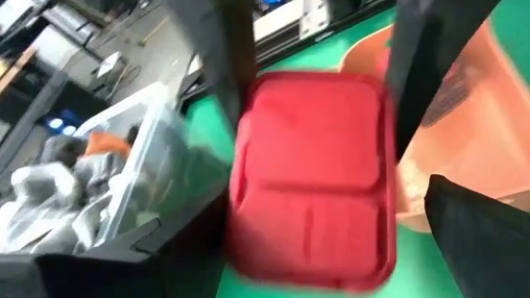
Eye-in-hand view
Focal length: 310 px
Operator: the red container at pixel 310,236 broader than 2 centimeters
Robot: yes
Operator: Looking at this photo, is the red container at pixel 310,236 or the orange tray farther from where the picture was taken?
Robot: the orange tray
